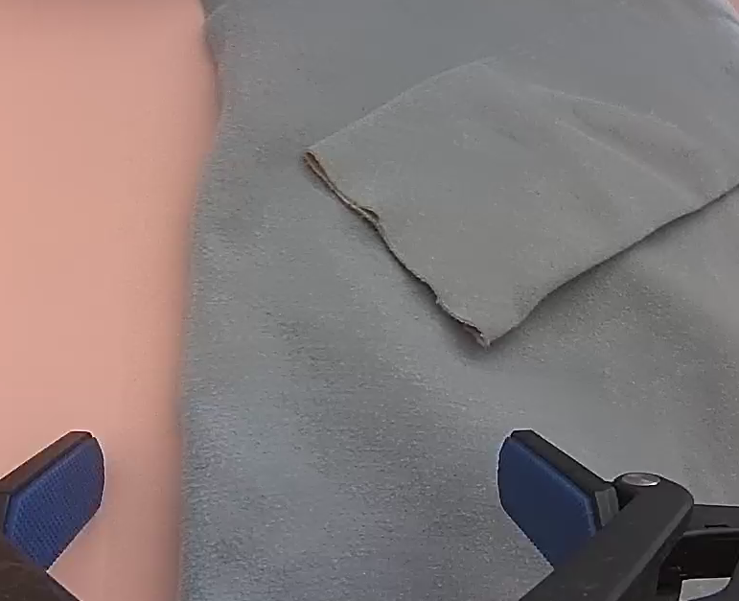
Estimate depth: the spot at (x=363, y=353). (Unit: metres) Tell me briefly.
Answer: Around 0.185 m.
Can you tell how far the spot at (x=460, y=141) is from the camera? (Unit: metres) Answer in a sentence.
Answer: The camera is 0.215 m from the spot at (x=460, y=141).
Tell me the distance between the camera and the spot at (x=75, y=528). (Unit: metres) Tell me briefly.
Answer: 0.123 m.
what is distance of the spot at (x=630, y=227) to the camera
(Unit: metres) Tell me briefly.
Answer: Somewhere near 0.233 m.
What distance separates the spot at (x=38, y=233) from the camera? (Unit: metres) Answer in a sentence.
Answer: It's about 0.172 m away.
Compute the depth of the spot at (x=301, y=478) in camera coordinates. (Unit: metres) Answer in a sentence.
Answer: The spot at (x=301, y=478) sits about 0.165 m away.
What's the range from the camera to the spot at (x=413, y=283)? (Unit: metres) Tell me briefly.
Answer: 0.194 m or so.
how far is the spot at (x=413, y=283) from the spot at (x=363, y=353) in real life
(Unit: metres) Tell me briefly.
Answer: Roughly 0.024 m in a straight line.
